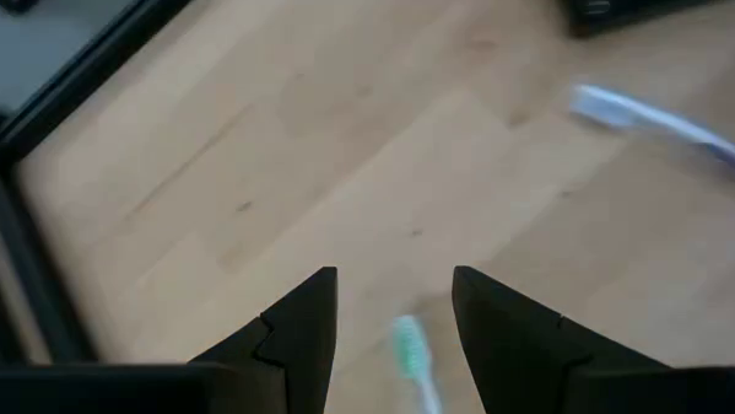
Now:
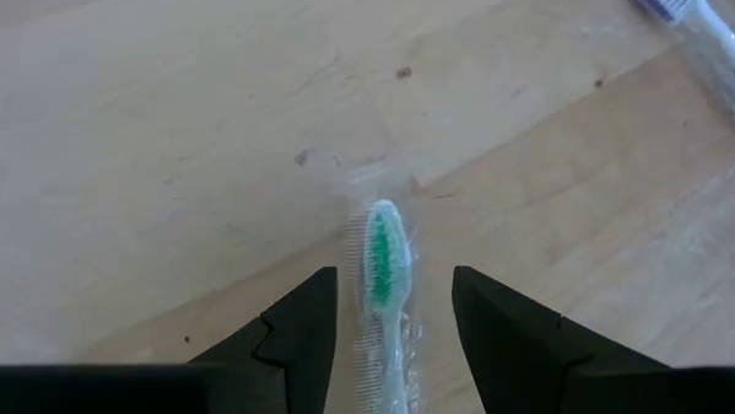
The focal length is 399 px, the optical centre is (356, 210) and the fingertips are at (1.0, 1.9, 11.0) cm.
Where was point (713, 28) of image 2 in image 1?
[658, 121]
